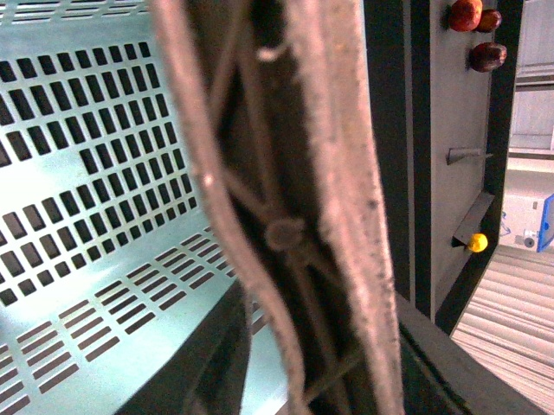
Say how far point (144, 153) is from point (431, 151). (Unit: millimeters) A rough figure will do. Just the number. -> 574
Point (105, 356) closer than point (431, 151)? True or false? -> true
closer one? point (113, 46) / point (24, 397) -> point (24, 397)
